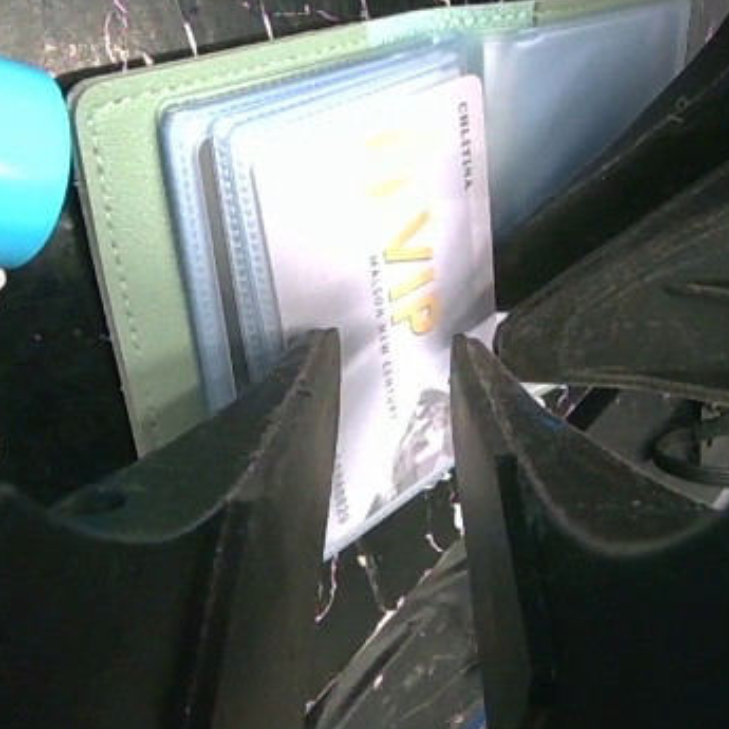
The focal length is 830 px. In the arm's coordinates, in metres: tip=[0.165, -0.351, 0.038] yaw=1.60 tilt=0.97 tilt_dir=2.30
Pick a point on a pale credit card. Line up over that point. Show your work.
Pale credit card: pixel (400, 294)
Where the gripper would land: (351, 339)
Offset right in the image ≈ 0.013 m
Offset up in the image ≈ 0.006 m
Image right, in the arm's axes = (cos(yaw), sin(yaw)) = (cos(1.60), sin(1.60)) = (-0.029, 1.000)
Image up, in the arm's axes = (-sin(yaw), cos(yaw)) = (-1.000, -0.029)
Move = offset right × image right + offset up × image up = 0.013 × (-0.029, 1.000) + 0.006 × (-1.000, -0.029) = (-0.006, 0.013) m
Target = tip + move = (0.165, -0.351) + (-0.006, 0.013) = (0.159, -0.338) m
Distance to move = √((-0.006)² + 0.013²) = 0.014 m
Lined up before the move (within 0.02 m)? 0.014 < 0.02, so yes
